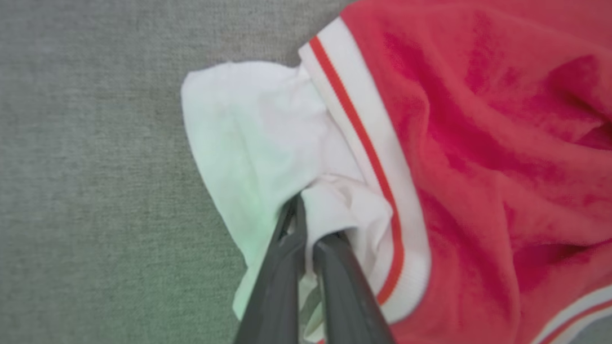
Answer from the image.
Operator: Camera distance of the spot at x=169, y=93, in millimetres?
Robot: 96 mm
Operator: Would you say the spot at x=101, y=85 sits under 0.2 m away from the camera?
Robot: yes
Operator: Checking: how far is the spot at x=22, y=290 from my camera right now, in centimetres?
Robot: 9.4 cm
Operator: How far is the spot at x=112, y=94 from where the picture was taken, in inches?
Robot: 3.7 in
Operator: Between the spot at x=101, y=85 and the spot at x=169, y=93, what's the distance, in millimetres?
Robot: 23 mm
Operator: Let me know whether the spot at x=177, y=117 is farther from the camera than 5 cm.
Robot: yes
